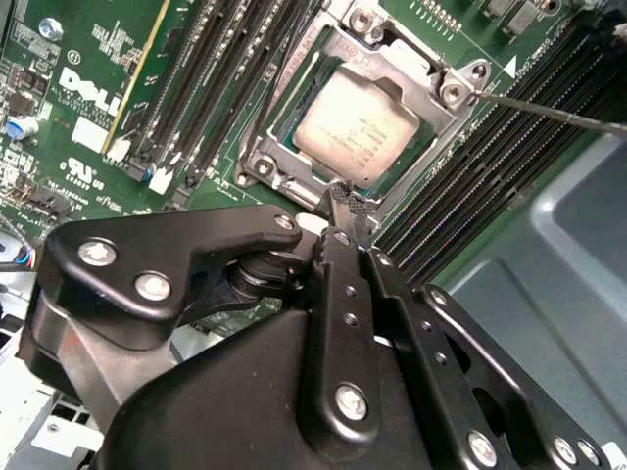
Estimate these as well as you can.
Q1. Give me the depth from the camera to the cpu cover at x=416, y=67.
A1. 5.9 inches

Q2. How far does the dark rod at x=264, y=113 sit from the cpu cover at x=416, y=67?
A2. 2.5 inches

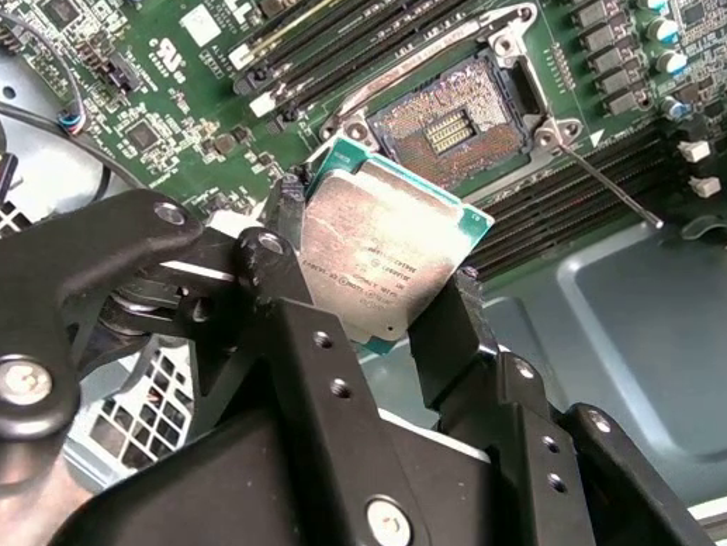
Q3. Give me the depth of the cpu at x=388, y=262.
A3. 5.7 inches

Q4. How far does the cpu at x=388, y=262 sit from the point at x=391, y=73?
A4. 5.0 inches

